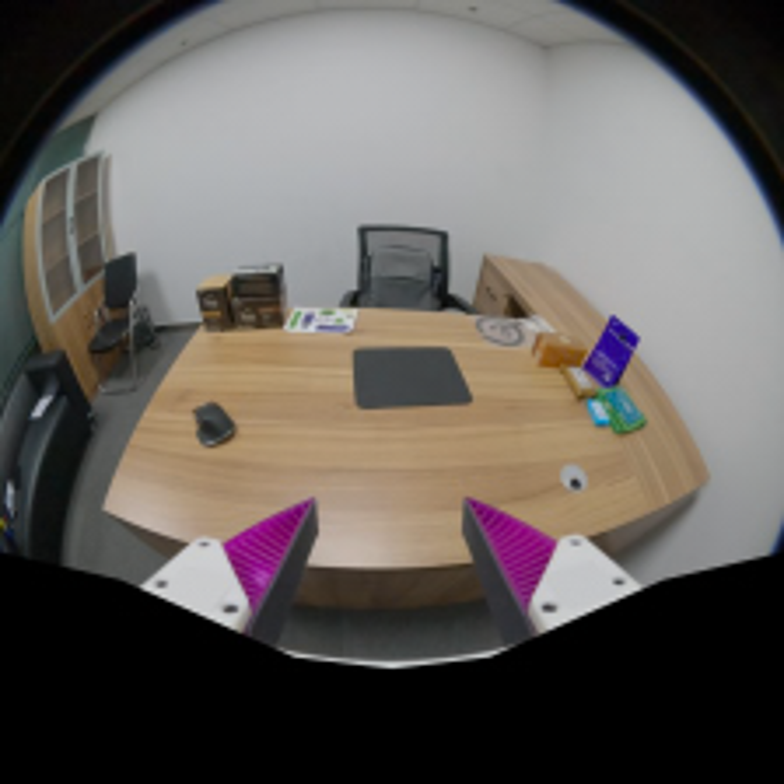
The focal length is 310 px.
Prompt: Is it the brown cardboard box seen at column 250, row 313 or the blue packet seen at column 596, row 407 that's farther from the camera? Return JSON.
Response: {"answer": "brown cardboard box"}

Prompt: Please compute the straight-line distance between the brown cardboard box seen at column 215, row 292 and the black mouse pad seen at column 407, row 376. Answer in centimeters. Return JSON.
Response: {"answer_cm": 56.6}

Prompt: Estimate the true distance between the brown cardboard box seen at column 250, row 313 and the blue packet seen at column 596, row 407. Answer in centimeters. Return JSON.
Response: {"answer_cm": 96.1}

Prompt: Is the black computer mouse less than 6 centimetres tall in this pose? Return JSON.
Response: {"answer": true}

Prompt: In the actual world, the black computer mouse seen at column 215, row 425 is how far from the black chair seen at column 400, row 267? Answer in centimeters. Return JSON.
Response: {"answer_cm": 99.8}

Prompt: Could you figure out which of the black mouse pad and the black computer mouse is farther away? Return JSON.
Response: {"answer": "black mouse pad"}

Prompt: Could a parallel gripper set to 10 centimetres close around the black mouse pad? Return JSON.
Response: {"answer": false}

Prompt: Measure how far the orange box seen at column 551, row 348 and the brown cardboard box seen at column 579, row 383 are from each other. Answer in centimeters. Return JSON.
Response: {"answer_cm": 12.4}

